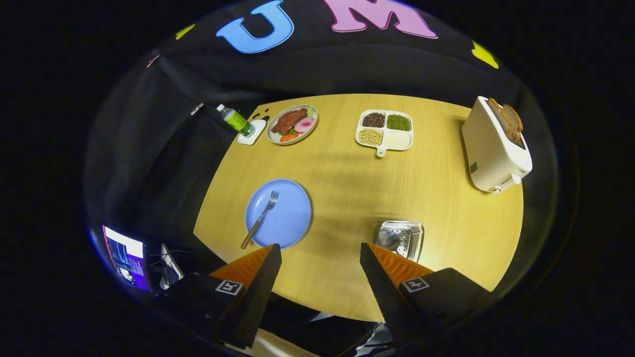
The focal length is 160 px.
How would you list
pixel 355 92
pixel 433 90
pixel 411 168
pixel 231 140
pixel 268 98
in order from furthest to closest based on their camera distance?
pixel 231 140 → pixel 268 98 → pixel 355 92 → pixel 433 90 → pixel 411 168

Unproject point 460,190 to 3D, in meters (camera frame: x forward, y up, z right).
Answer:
(0.280, -0.014, 0.330)

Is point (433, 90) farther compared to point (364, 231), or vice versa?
point (433, 90)

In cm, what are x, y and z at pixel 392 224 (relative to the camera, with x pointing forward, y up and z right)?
(28.9, -9.0, 14.0)

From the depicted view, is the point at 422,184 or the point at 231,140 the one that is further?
the point at 231,140

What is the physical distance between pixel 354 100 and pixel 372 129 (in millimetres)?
209

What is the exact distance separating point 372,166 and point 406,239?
8.34 inches

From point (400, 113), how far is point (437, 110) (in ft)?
0.518

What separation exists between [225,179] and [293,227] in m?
0.388

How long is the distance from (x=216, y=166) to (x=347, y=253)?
1.038 metres

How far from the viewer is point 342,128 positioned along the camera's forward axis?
1.554 ft

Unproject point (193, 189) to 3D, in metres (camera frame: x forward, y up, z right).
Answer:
(0.801, -0.030, -0.812)

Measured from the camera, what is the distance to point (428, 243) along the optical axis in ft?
0.875

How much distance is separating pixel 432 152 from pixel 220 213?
0.703 meters

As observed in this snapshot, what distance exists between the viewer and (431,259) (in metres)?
0.249

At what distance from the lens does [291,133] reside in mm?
522

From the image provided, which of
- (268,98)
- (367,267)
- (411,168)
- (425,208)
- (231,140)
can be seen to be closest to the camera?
(367,267)

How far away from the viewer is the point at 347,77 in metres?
0.484

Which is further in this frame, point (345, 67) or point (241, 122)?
point (241, 122)

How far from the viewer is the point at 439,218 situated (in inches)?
10.97

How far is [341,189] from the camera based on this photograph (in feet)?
1.273

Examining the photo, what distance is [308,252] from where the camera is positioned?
347 millimetres

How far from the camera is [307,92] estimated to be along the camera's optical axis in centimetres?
61.5
